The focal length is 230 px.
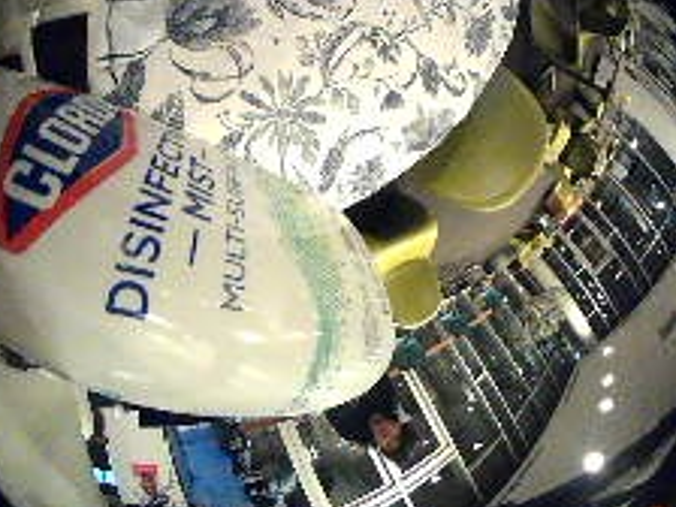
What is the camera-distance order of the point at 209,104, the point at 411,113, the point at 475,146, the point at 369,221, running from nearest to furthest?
the point at 209,104 → the point at 411,113 → the point at 475,146 → the point at 369,221

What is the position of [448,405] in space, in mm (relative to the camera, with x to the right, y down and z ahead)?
(1819, 2526, 3161)

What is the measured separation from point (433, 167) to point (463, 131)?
15.4 cm

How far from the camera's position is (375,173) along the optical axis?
36.0cm

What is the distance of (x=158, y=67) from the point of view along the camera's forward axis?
4.98 inches

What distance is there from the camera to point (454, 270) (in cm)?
353.4

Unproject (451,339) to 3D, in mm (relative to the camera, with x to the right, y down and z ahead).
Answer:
(1811, 1398, 3362)

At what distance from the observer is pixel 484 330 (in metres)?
3.531

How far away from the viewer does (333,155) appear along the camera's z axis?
29.9cm

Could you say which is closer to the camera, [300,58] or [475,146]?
[300,58]

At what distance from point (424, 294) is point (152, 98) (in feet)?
5.424

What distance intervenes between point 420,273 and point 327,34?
1.602m

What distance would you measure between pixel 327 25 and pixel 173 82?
0.549 feet

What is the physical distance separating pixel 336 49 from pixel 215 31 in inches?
5.05

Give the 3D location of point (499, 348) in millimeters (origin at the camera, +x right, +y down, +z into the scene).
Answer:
(2775, 1685, 3308)

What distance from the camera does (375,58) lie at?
0.692 feet

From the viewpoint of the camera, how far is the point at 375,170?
35.3cm

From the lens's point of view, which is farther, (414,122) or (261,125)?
(414,122)

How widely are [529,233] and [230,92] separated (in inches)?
212.41

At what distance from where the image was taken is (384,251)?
1381 mm

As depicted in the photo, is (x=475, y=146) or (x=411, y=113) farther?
(x=475, y=146)

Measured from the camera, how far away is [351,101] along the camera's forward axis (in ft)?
0.805

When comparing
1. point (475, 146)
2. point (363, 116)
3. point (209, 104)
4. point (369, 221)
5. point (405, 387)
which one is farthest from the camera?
point (405, 387)
